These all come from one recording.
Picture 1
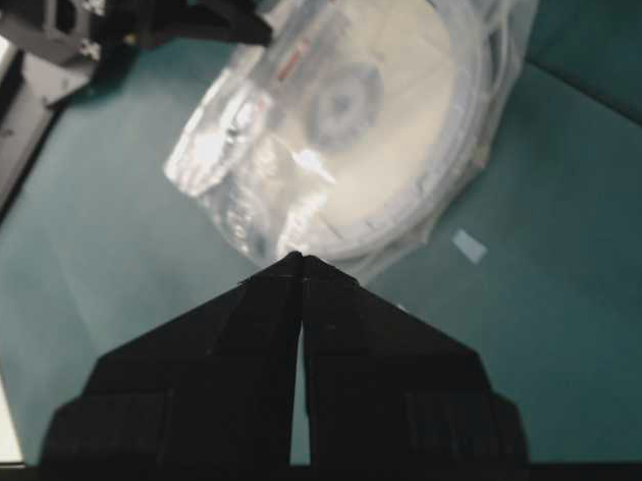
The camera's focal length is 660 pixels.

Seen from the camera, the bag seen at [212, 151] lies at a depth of 18.0 inches.
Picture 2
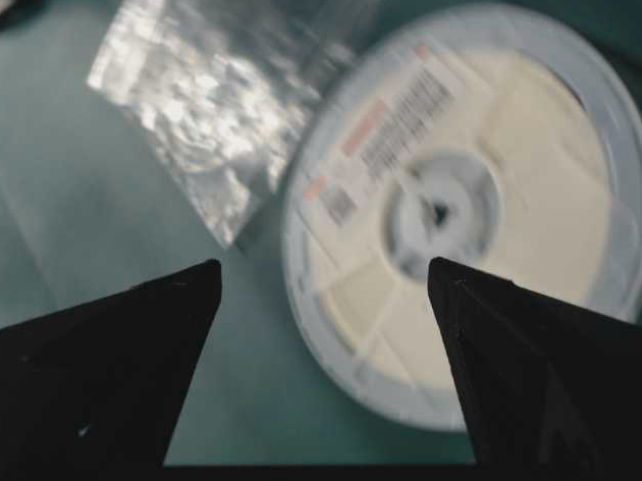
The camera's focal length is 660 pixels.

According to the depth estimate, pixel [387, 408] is 11.5 inches from the camera.
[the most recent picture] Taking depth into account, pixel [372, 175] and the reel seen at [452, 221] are 2.0 inches apart.
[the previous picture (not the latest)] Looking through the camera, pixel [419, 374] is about 3.1 inches away.
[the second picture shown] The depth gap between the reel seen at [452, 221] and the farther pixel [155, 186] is 5.9 inches.
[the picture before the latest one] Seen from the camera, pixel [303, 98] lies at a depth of 15.9 inches.
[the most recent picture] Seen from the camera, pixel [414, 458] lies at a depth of 11.3 inches.
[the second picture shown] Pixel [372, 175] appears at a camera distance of 12.5 inches.
